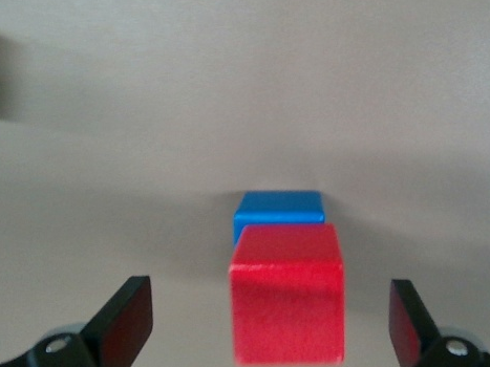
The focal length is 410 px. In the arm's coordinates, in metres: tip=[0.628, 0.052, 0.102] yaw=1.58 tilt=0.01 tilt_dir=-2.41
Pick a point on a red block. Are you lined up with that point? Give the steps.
Red block: at (288, 308)
Spot straight below the gripper: (276, 279)
Offset right in the picture ≈ 0.005 m
Offset up in the picture ≈ -0.013 m
Picture right, in the arm's axes = (cos(yaw), sin(yaw)) = (cos(1.58), sin(1.58)) = (-0.009, 1.000)
Picture up, in the arm's axes = (-sin(yaw), cos(yaw)) = (-1.000, -0.009)
Move = offset right · picture right + offset up · picture up = 0.005 · (-0.009, 1.000) + (-0.013) · (-1.000, -0.009) = (0.013, 0.005) m
Target = tip + move = (0.628, 0.052) + (0.013, 0.005) = (0.641, 0.057) m
Length of the move = √(0.013² + 0.005²) = 0.014 m
Lined up (within 0.02 m)? 0.014 < 0.02, so yes
